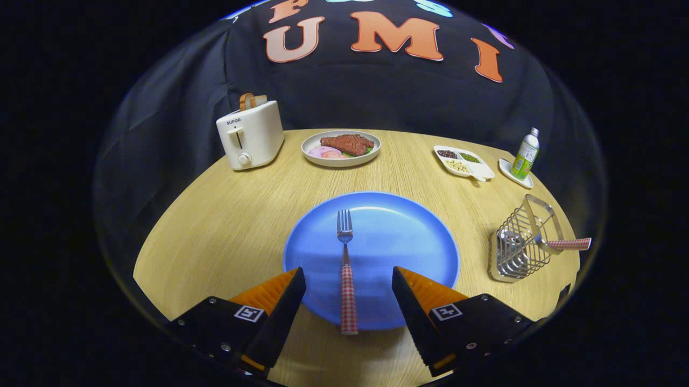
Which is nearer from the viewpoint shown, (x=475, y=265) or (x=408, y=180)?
(x=475, y=265)

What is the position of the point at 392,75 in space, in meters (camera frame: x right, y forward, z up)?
(0.161, 0.473, 0.531)

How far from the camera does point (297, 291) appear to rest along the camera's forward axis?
0.398 feet

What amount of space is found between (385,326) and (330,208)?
0.607ft

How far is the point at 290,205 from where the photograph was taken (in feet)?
0.924

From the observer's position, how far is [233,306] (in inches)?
2.50

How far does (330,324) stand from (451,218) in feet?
0.794

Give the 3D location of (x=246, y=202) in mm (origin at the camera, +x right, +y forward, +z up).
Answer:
(-186, 283, -4)

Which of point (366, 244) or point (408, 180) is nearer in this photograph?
point (366, 244)

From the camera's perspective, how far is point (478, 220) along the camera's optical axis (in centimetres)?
23.9

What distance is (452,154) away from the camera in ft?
1.310

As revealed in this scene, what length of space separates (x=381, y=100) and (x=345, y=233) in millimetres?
610

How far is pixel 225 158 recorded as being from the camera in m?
0.460

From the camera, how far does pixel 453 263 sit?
0.526 ft

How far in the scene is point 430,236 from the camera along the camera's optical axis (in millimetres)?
210

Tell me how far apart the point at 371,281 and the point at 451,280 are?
0.290 feet

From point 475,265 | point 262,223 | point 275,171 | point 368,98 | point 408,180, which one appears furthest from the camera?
point 368,98

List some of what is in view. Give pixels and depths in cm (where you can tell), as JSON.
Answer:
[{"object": "round blue plate", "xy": [409, 236], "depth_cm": 21.8}, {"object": "cream toaster", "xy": [250, 137], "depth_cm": 31.9}, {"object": "pale wooden table", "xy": [215, 231], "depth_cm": 22.0}, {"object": "green-labelled bottle", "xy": [525, 155]}]
